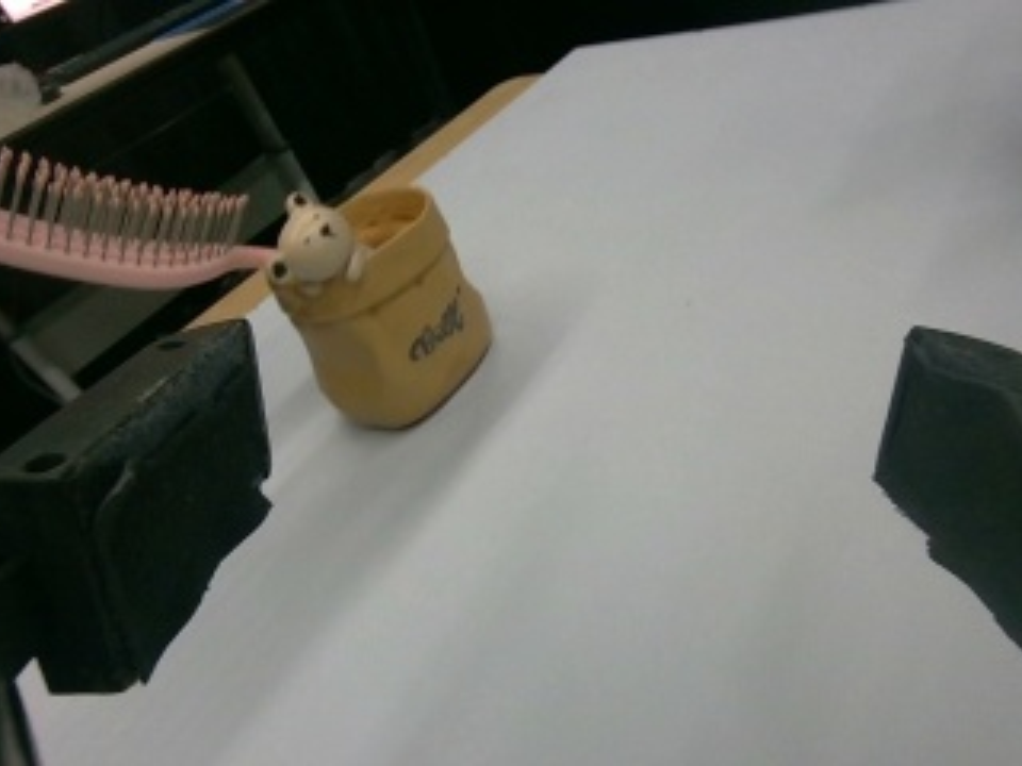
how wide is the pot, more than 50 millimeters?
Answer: Yes
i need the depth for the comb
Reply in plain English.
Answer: 209 millimeters from the camera.
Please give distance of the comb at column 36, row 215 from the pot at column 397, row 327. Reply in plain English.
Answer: Approximately 123 millimeters.
